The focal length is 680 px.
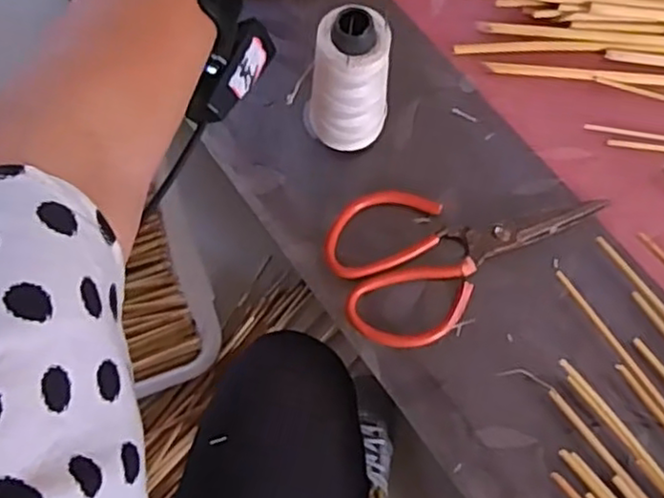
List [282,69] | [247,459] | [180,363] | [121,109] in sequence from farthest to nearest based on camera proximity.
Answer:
[180,363] → [282,69] → [247,459] → [121,109]

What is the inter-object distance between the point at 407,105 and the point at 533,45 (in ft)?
0.34

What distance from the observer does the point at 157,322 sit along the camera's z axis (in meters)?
0.87

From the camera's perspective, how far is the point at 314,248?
1.542 ft

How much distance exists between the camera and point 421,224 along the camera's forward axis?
1.536 feet

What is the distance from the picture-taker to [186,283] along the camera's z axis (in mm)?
884

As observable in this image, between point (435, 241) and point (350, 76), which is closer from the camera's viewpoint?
point (350, 76)

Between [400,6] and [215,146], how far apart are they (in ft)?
0.59

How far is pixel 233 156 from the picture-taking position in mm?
484

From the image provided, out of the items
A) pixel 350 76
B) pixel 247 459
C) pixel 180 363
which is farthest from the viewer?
pixel 180 363

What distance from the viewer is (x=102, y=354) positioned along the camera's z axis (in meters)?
0.26

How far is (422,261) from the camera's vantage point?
0.46 metres

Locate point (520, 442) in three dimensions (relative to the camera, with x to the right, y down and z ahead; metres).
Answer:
(0.117, 0.121, 0.431)

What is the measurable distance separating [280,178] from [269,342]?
0.11m

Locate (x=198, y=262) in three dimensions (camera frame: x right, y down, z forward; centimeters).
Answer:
(-16.8, 1.7, 85.9)

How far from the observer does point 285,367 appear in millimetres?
470

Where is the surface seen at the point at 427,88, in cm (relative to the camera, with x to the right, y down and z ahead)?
(7.0, -11.8, 50.4)

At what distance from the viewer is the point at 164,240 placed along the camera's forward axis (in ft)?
3.03

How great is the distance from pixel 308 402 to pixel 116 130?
0.24 meters

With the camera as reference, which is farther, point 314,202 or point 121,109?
point 314,202

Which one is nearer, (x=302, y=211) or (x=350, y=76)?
(x=350, y=76)

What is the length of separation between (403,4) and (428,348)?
261 mm

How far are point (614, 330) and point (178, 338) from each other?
561 millimetres
